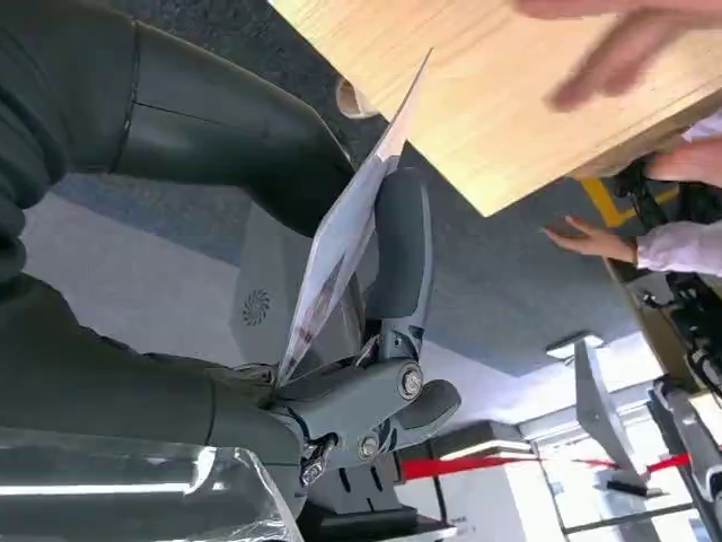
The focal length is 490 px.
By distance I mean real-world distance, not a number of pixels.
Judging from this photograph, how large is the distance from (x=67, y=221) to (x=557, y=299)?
7.705 feet

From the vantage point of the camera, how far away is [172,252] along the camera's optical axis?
170.4 cm

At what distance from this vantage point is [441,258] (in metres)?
2.080

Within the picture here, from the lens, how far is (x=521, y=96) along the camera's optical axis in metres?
0.417

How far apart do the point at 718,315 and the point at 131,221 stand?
1865 millimetres

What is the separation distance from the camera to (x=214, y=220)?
1.599m

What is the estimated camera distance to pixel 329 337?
3.627 ft

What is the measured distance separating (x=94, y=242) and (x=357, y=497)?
1215 mm

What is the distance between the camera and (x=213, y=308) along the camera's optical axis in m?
2.076

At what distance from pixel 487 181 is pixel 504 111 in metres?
0.090

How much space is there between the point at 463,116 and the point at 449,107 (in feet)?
0.059

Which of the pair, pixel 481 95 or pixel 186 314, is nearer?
pixel 481 95

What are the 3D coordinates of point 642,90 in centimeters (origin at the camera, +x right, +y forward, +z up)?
(25.2, 43.7, 16.2)

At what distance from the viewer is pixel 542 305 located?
8.901 feet

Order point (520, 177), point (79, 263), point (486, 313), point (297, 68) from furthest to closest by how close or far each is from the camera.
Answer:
point (486, 313) > point (79, 263) > point (297, 68) > point (520, 177)

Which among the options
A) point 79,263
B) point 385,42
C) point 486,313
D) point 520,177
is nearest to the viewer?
point 385,42

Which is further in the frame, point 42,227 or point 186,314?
point 186,314

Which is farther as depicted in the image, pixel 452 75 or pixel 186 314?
pixel 186 314

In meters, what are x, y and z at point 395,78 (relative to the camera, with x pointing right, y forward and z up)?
(0.026, 0.376, 0.148)

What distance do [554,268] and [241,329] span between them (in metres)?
1.741

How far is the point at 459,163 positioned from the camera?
0.472 m

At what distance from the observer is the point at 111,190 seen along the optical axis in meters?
1.403

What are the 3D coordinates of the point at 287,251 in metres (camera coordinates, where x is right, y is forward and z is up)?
(-0.171, 1.133, 0.046)
